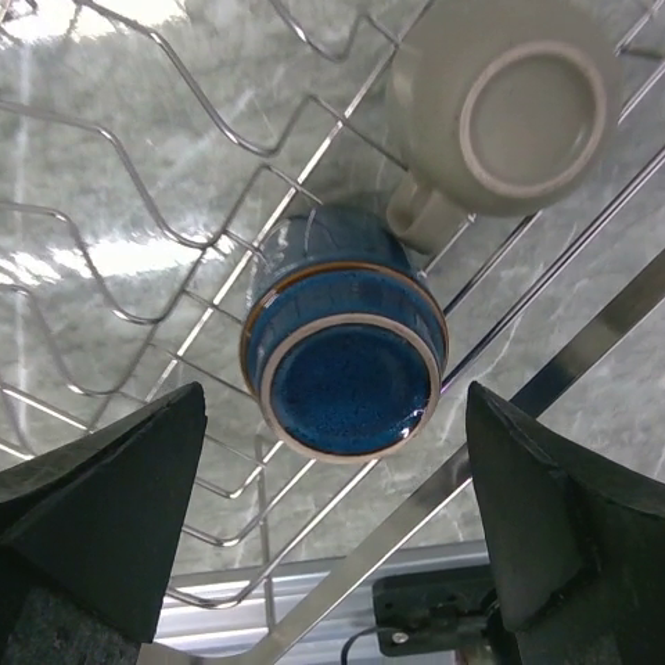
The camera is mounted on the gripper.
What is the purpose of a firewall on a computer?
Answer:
A firewall monitors network traffic and blocks connections that are not permitted.
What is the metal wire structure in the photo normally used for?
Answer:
It is normally used to hold dishes while they drain and dry.
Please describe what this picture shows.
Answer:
The picture shows a blue cup and an olive-grey mug resting upside down on a metal wire rack above a grey marbled surface, with two dark gripper fingers in the foreground.
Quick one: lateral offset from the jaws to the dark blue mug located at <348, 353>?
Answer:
Right by 0.5 centimetres.
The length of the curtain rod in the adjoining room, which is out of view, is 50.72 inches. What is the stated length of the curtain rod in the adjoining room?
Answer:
The stated length of the curtain rod is 50.72 inches.
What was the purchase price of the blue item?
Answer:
The photo cannot tell.
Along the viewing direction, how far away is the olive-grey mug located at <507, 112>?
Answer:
14.3 centimetres.
